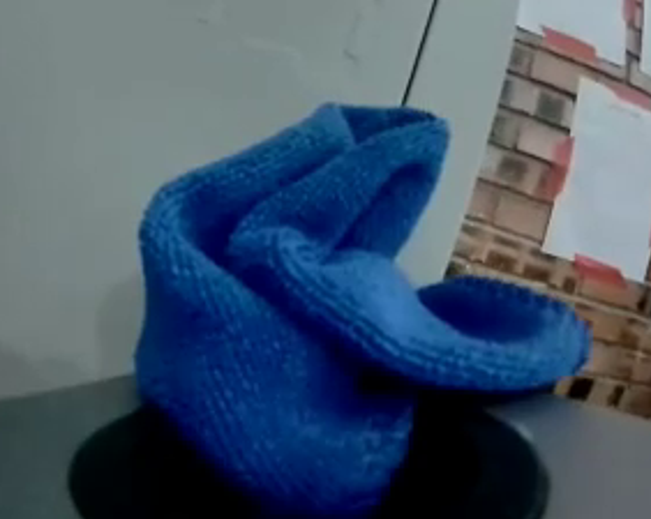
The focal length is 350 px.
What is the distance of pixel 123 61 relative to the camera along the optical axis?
119mm

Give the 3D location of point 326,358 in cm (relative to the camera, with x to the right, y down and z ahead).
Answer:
(0.0, 1.9, 6.8)

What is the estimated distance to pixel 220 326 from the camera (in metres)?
0.07

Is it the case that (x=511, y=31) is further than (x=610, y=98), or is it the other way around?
(x=610, y=98)

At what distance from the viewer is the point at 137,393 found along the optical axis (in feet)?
0.25

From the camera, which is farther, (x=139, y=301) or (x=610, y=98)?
(x=610, y=98)

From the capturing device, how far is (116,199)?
0.420ft

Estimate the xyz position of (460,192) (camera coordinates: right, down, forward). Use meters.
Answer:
(0.046, -0.021, 0.112)

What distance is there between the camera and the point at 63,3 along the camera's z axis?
11.9 cm

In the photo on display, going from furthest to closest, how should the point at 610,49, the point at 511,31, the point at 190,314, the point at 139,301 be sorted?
the point at 610,49 → the point at 139,301 → the point at 511,31 → the point at 190,314

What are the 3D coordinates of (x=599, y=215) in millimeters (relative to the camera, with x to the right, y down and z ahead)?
(445, -49, 487)

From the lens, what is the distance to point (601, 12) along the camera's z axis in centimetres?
42.9

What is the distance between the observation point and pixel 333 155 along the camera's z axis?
0.283 feet

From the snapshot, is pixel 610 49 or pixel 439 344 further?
pixel 610 49

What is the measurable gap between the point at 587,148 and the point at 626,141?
8.5 centimetres

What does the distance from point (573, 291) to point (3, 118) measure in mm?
693

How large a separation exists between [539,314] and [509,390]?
0.062 ft

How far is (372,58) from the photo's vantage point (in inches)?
4.23

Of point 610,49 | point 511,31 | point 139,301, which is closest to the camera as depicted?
point 511,31

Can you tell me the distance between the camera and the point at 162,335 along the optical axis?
0.230ft

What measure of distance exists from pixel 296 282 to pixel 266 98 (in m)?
0.08

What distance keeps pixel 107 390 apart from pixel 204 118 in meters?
0.10

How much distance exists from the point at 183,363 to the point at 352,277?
3.8cm
